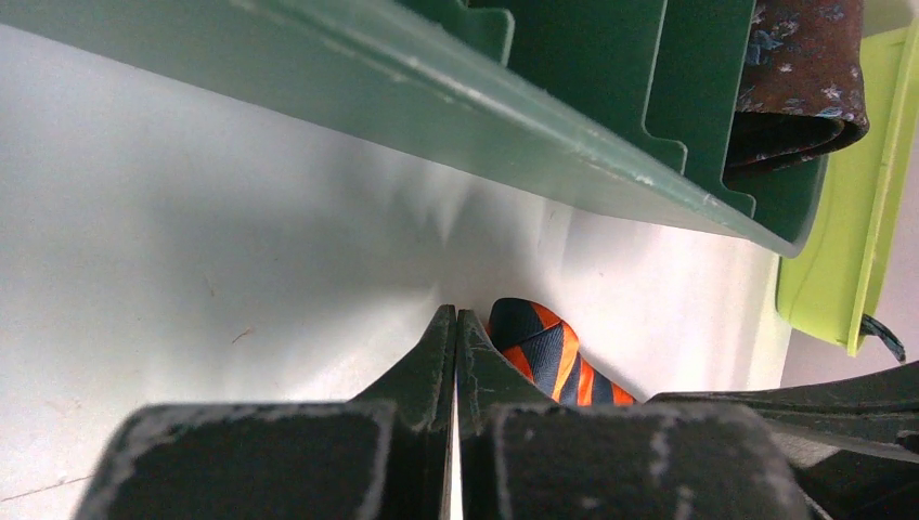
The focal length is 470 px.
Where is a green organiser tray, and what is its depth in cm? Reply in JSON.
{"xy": [831, 281], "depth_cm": 48.5}
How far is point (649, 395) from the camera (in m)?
0.32
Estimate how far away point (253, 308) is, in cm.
11.7
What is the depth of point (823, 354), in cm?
68.7
